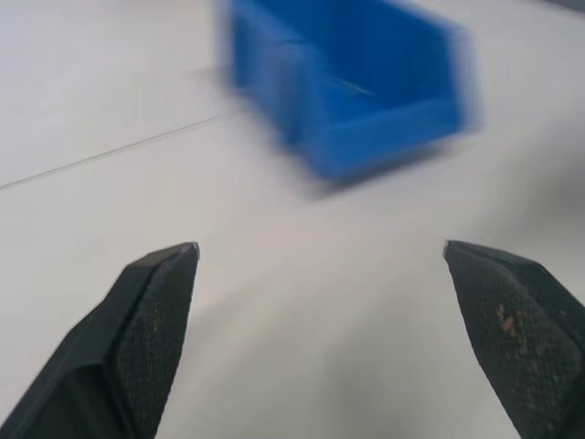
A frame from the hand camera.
Prompt: How far back from the lens is point (277, 152)?
A. 0.238 m B. 0.836 m C. 0.446 m D. 0.127 m
Response: A.

Prompt: Any idea how far point (277, 152) is from point (546, 277)?
A. 0.186 m B. 0.383 m
Response: A.

Prompt: Camera distance of point (306, 206)?
A. 0.208 m B. 0.118 m
Response: A.

Prompt: How much distance lies between point (576, 314) and point (487, 297), point to point?
A. 0.019 m B. 0.030 m C. 0.047 m
Response: A.

Prompt: is the camera less than 0.1 m away from point (487, 297)
A. No B. Yes
Response: B.

Prompt: how about point (154, 315), is it farther than 0.2 m from the camera
A. No B. Yes
Response: A.

Prompt: Guess how far point (546, 277) is from the lens.
A. 0.044 m B. 0.071 m
Response: B.

